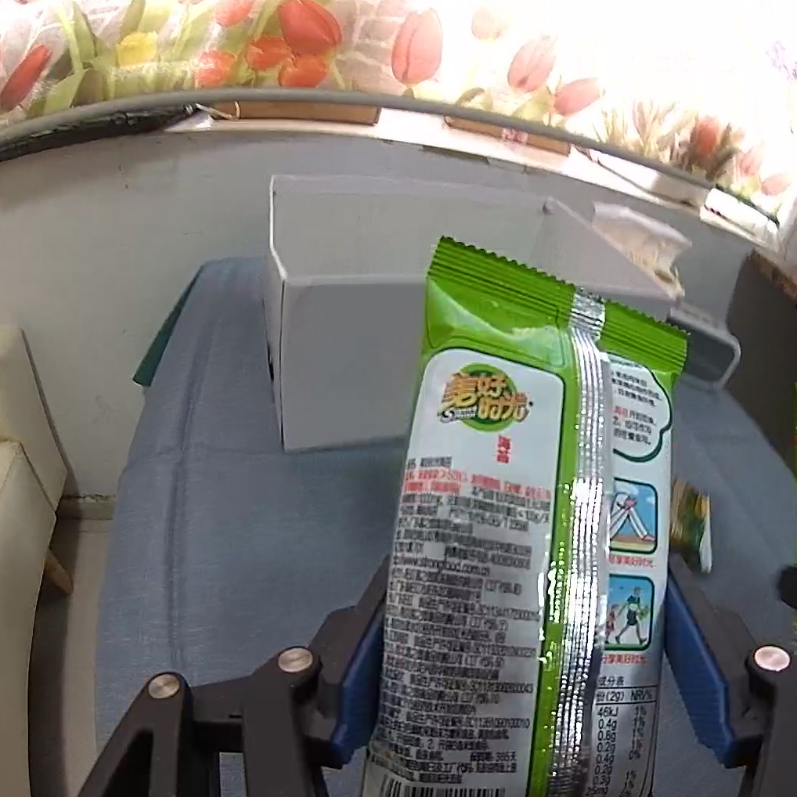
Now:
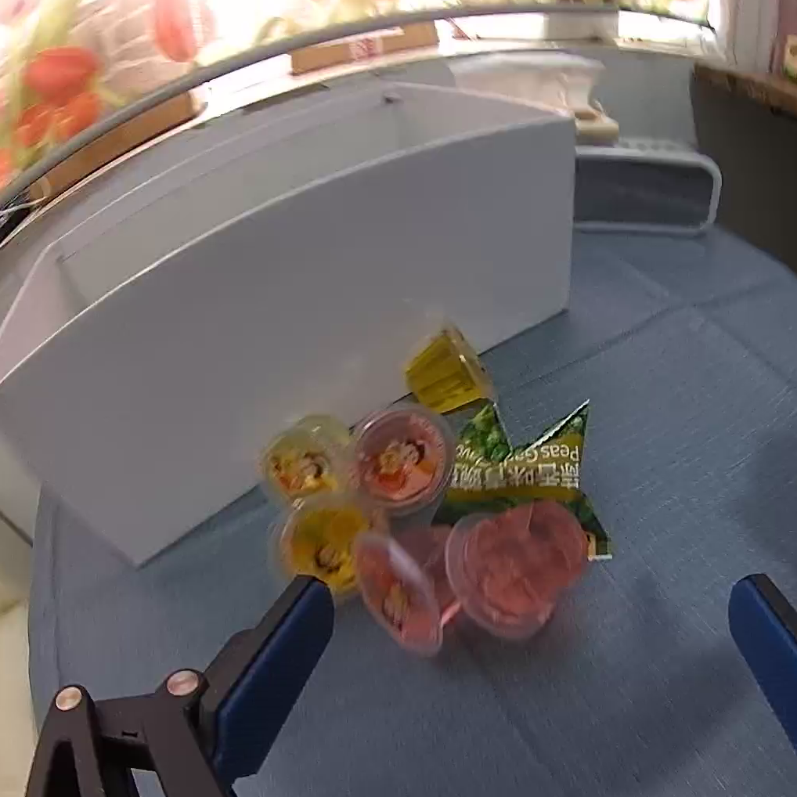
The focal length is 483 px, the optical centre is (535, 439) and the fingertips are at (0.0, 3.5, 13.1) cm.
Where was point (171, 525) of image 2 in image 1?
[332, 435]
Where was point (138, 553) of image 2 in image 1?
[291, 441]
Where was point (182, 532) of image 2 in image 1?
[333, 443]
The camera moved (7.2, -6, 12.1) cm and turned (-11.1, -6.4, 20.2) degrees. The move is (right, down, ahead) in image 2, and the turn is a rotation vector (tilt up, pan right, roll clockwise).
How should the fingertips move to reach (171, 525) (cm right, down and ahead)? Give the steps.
Same point in image 1: (332, 435)
Lens distortion: too large to triangulate
Estimated depth ≈ 17.7 cm
Right of the camera ≈ -17.2 cm
Down from the camera ≈ 4.1 cm
Offset = (right, down, depth) − fingertips = (-17.2, 4.1, 17.7) − (0.0, 3.5, 13.1) = (-17.2, 0.6, 4.6) cm
Between the fingers? no
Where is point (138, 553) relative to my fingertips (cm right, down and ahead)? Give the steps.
Same point in image 1: (291, 441)
Lens distortion: too large to triangulate
Estimated depth ≈ 16.9 cm
Right of the camera ≈ -19.2 cm
Down from the camera ≈ 5.5 cm
Offset = (right, down, depth) − fingertips = (-19.2, 5.5, 16.9) − (0.0, 3.5, 13.1) = (-19.2, 2.0, 3.8) cm
Between the fingers? no
